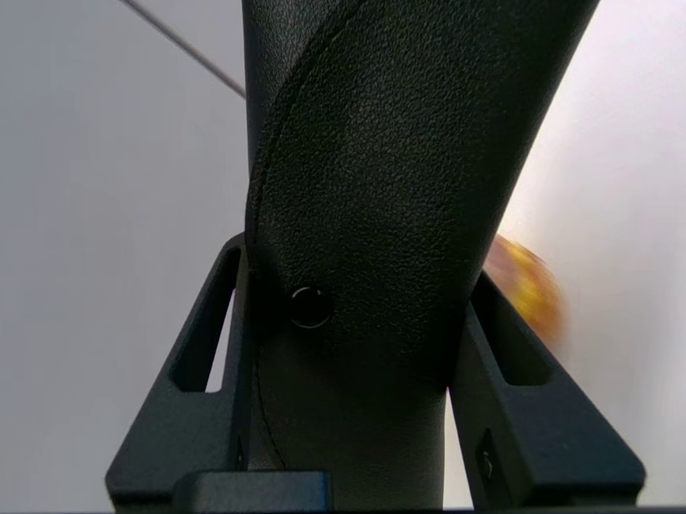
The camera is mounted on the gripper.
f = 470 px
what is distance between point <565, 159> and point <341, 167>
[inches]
9.6 in

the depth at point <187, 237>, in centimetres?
34.9 cm

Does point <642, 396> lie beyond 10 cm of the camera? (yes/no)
Yes

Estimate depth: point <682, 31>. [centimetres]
26.6 cm

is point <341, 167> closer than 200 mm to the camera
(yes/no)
Yes

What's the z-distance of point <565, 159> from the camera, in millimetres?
279 mm

